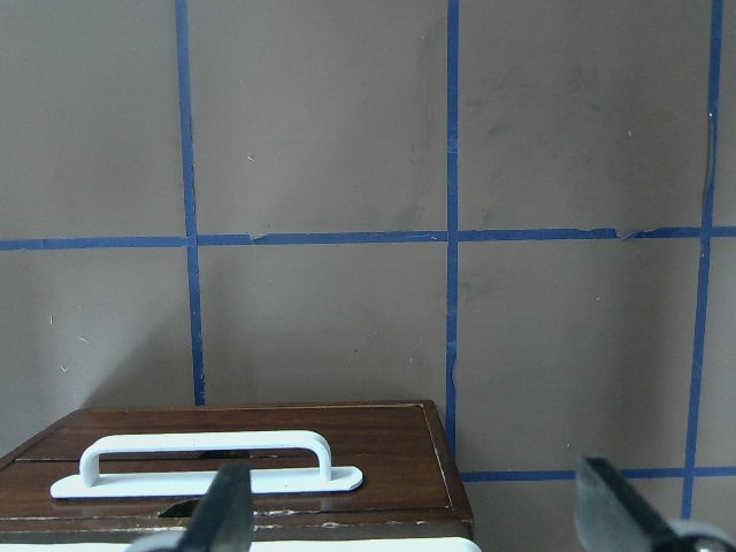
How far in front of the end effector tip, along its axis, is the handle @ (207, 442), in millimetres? 191 mm
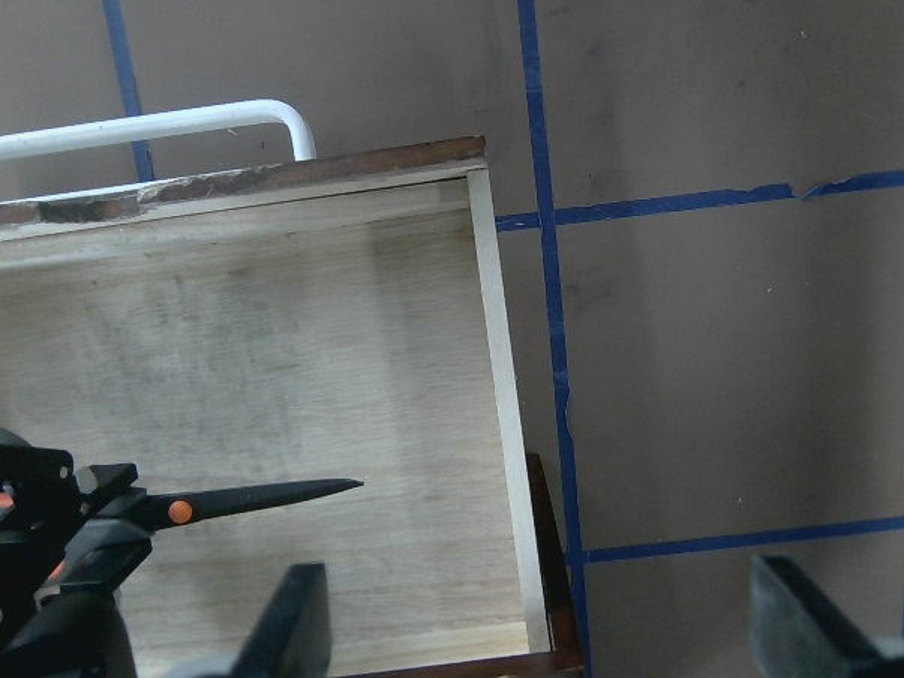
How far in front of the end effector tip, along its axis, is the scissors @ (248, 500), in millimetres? 141 mm
